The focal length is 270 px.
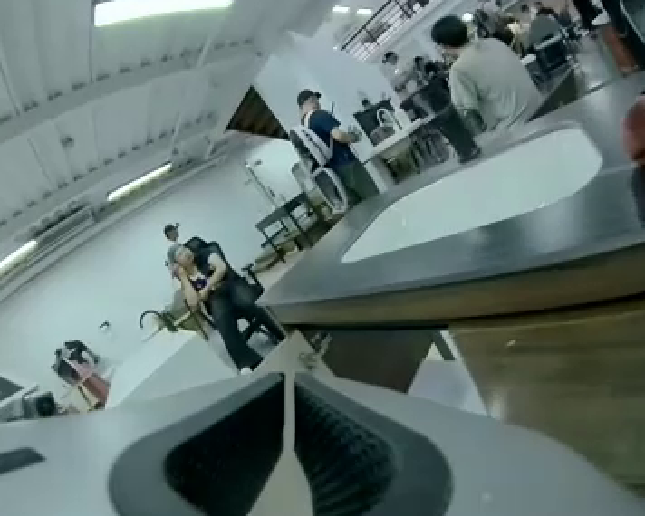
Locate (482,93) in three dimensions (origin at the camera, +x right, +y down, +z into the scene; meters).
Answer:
(0.914, -0.895, 1.280)

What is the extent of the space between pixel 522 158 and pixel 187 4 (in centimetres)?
244.0

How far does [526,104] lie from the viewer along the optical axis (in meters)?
1.197

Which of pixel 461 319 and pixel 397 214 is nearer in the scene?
pixel 461 319

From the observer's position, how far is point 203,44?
2386 millimetres

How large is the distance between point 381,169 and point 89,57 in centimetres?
319.9

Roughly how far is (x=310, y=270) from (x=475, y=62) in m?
1.532

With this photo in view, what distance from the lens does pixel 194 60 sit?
2.437 m

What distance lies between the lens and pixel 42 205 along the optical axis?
7.908 feet

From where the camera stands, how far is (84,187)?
9.115 ft

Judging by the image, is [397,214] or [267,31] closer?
[397,214]

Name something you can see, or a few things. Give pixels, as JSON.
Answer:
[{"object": "closed door", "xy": [624, 370]}]

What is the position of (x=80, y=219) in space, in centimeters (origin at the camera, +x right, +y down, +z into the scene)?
(-357.9, -52.6, 315.1)

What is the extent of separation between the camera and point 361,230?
613 millimetres

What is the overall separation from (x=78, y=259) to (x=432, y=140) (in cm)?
513.4

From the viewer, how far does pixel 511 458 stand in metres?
0.051

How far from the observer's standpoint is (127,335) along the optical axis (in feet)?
11.607

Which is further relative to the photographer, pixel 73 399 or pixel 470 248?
pixel 73 399
